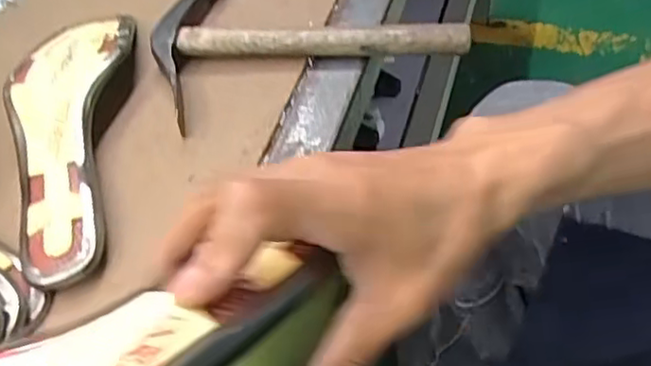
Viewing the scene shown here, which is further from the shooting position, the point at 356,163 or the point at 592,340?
the point at 592,340

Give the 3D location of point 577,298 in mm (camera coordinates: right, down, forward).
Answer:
(138, 63, 351)

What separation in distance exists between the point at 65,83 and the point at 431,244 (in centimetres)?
30.6

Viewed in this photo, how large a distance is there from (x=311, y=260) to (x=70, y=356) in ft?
0.30

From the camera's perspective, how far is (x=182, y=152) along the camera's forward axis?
0.44 meters

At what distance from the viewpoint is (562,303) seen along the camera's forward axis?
0.35 m

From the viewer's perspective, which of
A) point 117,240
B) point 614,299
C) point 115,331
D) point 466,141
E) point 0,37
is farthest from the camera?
point 0,37

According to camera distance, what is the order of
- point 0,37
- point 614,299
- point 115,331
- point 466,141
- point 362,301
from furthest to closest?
point 0,37, point 614,299, point 466,141, point 362,301, point 115,331

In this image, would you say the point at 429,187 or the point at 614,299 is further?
the point at 614,299

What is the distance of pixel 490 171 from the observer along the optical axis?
0.876ft

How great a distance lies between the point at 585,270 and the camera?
0.35m

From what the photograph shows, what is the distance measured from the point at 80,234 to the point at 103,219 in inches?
0.66

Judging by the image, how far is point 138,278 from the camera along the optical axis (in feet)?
1.26

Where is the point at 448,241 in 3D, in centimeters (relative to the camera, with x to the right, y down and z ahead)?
(4.8, 2.3, 25.0)

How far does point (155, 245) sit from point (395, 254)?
7.87 inches

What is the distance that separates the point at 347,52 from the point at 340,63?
0.01 meters

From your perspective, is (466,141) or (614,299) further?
(614,299)

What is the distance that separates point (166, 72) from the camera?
46.1 cm

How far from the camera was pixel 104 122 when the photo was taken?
0.44 meters

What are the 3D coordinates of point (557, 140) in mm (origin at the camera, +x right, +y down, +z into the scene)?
(101, -18, 275)

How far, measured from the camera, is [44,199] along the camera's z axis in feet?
1.31

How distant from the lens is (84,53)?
0.46m

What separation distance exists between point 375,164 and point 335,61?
0.23 meters
